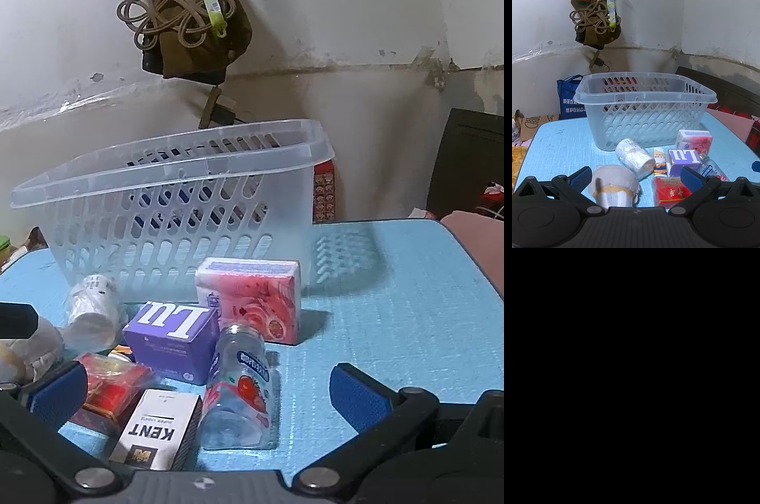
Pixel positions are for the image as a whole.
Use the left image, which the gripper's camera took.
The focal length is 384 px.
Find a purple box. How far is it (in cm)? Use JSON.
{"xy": [173, 341], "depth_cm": 22.1}
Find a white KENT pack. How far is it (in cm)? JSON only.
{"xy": [158, 430], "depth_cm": 18.6}
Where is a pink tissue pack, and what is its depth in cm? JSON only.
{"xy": [250, 299], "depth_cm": 24.7}
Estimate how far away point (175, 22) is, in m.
0.73
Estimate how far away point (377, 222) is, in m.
0.40
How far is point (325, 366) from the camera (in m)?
0.23
